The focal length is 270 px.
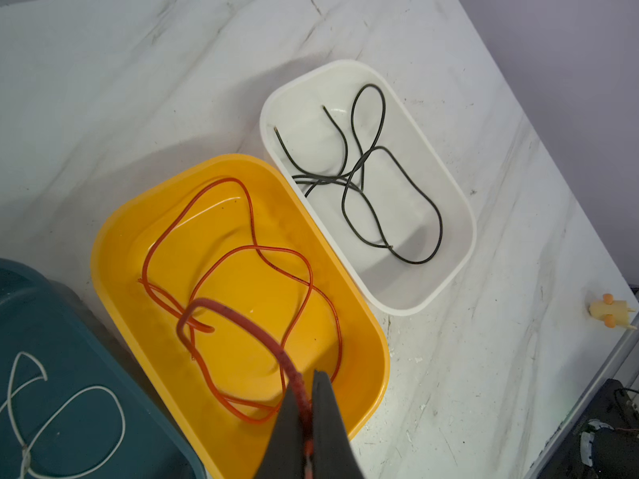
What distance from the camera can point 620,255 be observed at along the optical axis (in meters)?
0.516

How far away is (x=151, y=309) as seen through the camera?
23.5 cm

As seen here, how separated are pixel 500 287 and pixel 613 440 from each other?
207 millimetres

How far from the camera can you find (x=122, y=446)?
22.1cm

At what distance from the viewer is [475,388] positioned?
0.339 meters

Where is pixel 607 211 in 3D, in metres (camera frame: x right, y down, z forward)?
(0.515, -0.047, 0.502)

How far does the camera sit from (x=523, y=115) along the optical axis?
469 mm

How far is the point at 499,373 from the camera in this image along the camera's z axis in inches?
13.94

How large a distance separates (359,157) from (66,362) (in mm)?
351

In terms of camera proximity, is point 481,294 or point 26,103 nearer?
point 26,103

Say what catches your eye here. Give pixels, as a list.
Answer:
- thin orange-red cable [244,321]

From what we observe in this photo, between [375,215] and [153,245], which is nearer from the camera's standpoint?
[153,245]

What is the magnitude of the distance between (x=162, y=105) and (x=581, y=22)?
615 mm

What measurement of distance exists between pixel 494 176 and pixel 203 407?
466 mm

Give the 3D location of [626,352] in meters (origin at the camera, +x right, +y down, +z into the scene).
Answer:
(0.467, 0.160, 0.430)

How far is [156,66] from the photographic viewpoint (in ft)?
0.953

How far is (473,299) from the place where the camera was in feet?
1.193

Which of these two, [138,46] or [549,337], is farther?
[549,337]
